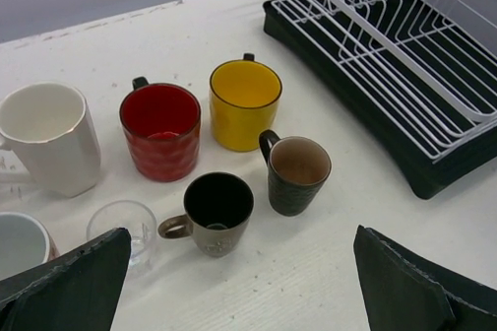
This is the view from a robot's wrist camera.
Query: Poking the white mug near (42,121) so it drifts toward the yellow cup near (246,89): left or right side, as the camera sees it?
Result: left
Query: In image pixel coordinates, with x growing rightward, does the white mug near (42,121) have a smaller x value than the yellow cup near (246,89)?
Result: yes
